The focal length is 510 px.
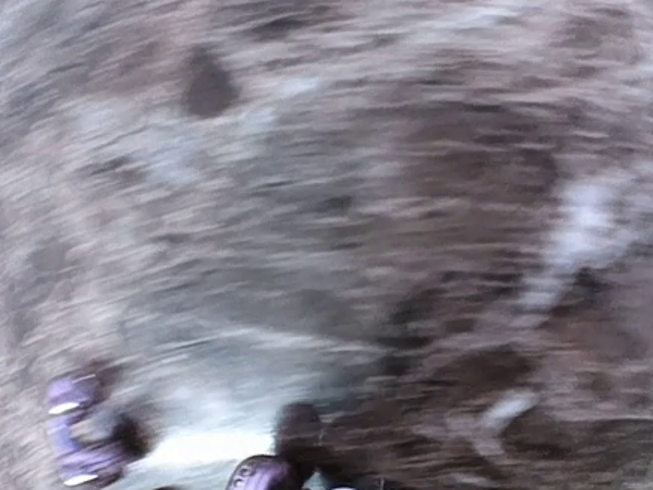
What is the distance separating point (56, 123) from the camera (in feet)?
0.361

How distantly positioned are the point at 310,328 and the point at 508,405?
42 millimetres

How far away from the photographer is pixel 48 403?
120 mm

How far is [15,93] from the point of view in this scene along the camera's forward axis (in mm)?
113

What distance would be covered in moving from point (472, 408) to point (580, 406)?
22mm

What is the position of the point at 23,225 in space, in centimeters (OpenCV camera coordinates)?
(-7.8, -0.5, 11.6)

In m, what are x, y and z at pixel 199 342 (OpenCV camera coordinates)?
(-0.027, 0.021, 0.106)

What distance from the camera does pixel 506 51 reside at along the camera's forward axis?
0.085m

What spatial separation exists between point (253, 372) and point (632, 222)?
8.0cm

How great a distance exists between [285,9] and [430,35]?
2.9 centimetres

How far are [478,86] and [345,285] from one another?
0.044 meters

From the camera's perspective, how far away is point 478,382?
0.304ft

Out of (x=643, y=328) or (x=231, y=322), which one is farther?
(x=231, y=322)

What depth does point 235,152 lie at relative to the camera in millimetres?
99

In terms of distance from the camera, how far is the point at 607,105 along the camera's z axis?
8.1 centimetres

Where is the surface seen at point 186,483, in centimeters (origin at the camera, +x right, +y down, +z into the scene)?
(-3.4, 5.7, 11.2)

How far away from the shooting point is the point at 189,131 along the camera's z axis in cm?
10.1

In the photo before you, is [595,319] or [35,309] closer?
[595,319]

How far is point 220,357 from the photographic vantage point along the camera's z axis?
4.13 inches

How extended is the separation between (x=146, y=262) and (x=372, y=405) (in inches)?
2.22
